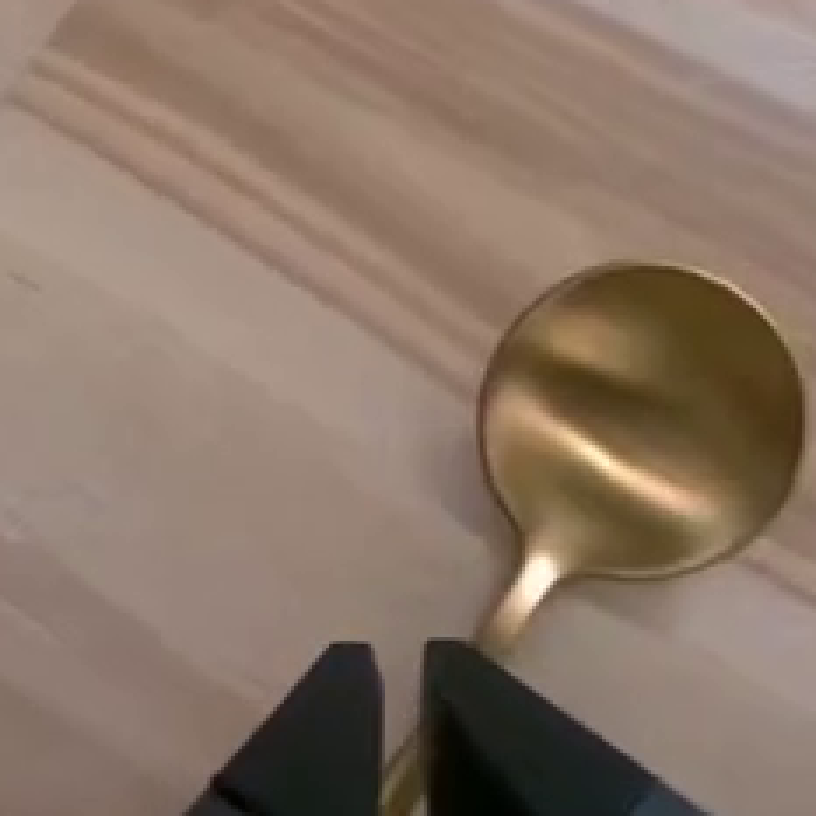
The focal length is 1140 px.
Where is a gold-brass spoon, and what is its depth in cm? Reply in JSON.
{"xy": [642, 376], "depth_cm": 14.9}
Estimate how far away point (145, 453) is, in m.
0.159
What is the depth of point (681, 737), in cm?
14.5
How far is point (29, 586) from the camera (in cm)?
15.6
